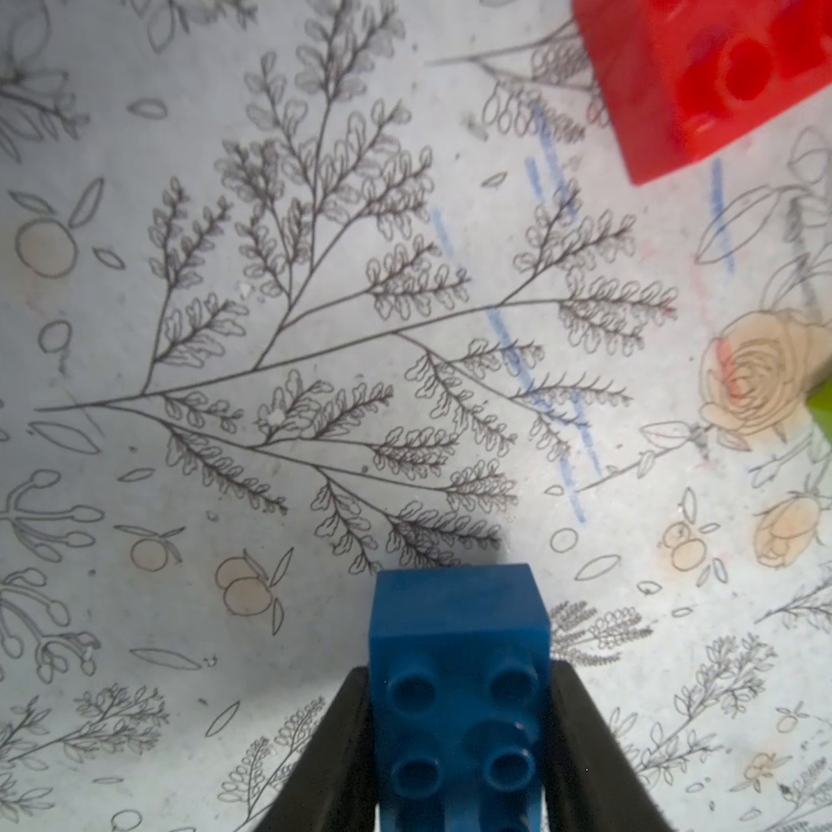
If you reflected this image in a mirror held along its bottom edge, would the reflection show the red brick near (731, 71) to the right or left of the blue brick near (457, 625)? right
For a person facing the camera, which one is on their left, the red brick near (731, 71) or the blue brick near (457, 625)? the red brick
